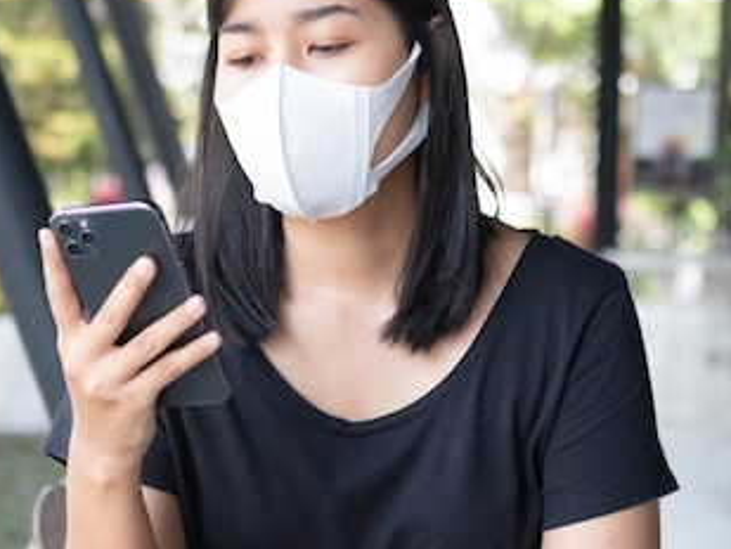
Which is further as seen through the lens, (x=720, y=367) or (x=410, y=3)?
(x=720, y=367)

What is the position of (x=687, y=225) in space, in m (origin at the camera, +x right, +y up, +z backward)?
(1.49, 0.22, -8.30)

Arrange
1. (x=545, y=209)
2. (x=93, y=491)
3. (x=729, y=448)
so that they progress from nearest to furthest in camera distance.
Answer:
(x=93, y=491)
(x=729, y=448)
(x=545, y=209)

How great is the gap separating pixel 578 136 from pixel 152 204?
7866 millimetres

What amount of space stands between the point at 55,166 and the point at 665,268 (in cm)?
273

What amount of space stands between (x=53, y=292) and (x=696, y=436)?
6553 mm

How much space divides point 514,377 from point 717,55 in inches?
283

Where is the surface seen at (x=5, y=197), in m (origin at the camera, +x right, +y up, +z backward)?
(-0.40, 0.09, -2.04)

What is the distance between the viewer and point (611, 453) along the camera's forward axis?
1381mm

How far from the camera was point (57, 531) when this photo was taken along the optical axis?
5.36ft

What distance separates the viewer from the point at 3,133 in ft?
6.67

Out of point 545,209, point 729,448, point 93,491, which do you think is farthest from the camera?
point 545,209

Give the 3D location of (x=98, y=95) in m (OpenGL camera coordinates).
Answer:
(-0.69, 0.46, -4.67)

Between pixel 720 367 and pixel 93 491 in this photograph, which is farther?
pixel 720 367

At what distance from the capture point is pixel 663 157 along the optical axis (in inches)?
323

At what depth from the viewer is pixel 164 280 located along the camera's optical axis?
1.17 metres

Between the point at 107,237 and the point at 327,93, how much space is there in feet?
0.86

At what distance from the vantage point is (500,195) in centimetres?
158

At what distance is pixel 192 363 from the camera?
3.85 ft

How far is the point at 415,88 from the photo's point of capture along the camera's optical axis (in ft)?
4.73

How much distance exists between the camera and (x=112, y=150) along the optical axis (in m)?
4.64

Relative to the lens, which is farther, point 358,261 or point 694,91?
point 694,91

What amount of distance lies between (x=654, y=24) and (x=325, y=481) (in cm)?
707
